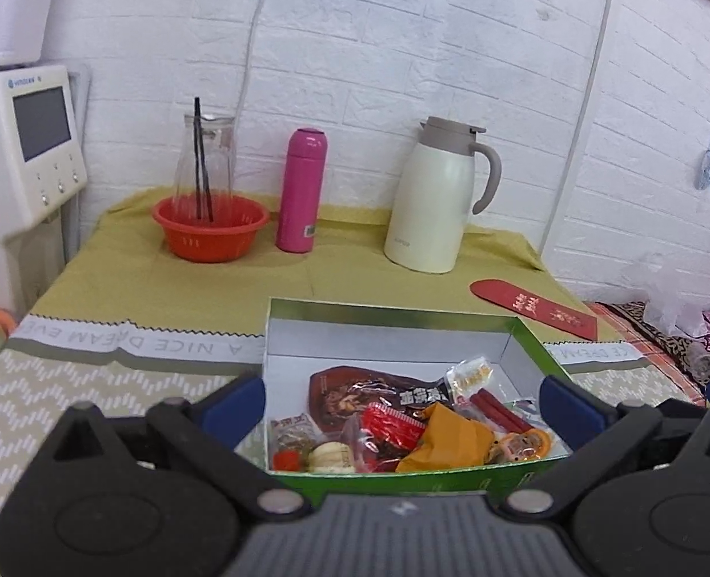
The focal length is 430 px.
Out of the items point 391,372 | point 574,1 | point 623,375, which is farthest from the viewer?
point 574,1

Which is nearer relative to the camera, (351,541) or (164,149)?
(351,541)

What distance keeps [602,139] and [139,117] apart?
3.092 feet

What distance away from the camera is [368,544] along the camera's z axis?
0.051 meters

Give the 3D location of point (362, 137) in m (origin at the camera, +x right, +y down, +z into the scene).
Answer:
(0.009, -0.267, 0.722)

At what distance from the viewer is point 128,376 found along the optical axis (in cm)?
36.3

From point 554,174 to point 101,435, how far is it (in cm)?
92.3

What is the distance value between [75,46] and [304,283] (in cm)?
60.0

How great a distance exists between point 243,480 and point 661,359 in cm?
93.5

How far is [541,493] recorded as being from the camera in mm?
59

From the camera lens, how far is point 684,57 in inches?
27.91

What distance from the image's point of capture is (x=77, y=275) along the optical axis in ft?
1.629

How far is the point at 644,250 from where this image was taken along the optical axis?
95.7 cm

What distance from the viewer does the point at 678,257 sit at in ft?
3.273

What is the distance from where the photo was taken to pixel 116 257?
560mm

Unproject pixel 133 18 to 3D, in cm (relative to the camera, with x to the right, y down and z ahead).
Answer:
(-39.5, -44.6, 54.4)

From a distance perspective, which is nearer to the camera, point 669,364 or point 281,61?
point 281,61
